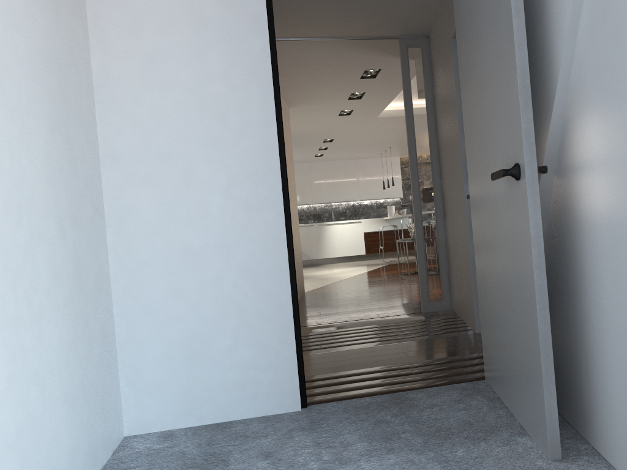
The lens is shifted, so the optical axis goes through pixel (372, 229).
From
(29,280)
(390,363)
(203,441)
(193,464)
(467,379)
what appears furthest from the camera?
(390,363)

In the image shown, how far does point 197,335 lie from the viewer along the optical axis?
240 centimetres

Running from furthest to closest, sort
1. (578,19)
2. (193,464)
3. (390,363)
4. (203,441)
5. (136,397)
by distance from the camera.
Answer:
(390,363) > (136,397) > (203,441) > (193,464) > (578,19)

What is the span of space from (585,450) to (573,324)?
42cm

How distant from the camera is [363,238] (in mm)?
12988

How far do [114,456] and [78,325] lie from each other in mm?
601

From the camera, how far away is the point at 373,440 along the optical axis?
2.07 m

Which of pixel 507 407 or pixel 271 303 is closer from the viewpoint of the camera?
pixel 507 407

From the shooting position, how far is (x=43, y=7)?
1837mm

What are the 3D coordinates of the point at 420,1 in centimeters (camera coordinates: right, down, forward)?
(37, -174, 411)

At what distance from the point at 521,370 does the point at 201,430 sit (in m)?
1.38

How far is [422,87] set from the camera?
16.1ft

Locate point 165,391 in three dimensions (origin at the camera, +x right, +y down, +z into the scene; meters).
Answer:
(-0.91, 0.71, 2.37)

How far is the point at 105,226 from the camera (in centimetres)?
232

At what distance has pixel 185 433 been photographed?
7.59ft

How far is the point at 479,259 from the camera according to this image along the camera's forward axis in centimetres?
259

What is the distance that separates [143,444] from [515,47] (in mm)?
2103

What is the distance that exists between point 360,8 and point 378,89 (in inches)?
98.7

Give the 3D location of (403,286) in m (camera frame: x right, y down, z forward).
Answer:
(0.40, 0.74, 7.01)

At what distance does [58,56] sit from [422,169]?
3358 millimetres

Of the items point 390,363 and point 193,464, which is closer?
point 193,464

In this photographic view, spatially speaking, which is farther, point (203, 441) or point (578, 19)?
point (203, 441)

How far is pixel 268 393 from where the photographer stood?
2.46 metres
